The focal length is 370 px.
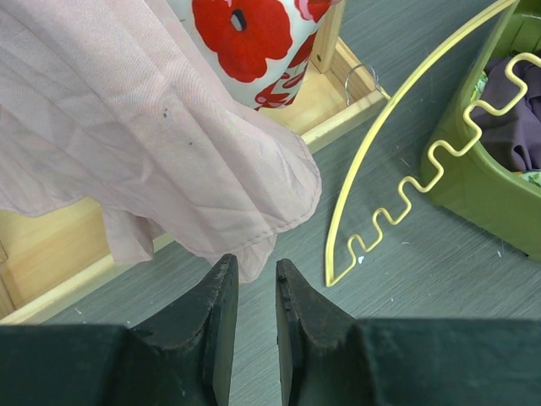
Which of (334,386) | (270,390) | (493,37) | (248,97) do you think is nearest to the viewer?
(334,386)

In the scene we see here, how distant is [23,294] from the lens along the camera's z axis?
457mm

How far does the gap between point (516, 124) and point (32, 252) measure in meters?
0.603

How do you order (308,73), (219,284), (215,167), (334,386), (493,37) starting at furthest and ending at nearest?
(308,73) > (493,37) > (215,167) > (219,284) > (334,386)

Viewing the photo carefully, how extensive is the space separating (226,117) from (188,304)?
78 millimetres

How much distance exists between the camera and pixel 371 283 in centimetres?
47.6

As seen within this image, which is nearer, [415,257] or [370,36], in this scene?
[415,257]

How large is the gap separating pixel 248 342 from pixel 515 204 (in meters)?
0.335

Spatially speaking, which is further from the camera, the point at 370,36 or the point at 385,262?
the point at 370,36

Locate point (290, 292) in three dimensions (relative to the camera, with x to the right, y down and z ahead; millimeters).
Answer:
(5, 25, 103)

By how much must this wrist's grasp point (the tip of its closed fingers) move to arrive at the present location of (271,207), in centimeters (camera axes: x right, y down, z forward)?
(0.7, -1.7, 1.3)

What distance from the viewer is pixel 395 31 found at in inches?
22.75

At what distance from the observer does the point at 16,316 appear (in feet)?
1.329

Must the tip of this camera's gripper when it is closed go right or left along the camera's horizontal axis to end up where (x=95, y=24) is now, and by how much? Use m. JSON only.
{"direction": "left", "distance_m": 0.050}

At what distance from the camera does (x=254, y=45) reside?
8.23 inches

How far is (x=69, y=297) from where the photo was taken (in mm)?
431

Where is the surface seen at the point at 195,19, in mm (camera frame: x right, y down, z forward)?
(-44, -107, 211)

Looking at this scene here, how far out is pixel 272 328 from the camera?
45.8 cm

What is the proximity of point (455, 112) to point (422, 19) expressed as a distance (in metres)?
0.301

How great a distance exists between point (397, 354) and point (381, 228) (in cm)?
48.3

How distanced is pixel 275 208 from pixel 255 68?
103 mm

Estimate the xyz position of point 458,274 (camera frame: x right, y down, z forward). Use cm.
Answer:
(24.6, 9.4, 48.1)

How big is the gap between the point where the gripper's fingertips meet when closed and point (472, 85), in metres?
0.326

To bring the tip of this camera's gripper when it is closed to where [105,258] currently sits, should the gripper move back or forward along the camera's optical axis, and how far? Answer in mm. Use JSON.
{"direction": "forward", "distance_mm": 274}

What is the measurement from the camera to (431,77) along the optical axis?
1.828 ft

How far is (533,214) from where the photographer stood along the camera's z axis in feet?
1.221

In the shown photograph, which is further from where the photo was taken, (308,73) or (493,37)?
(308,73)
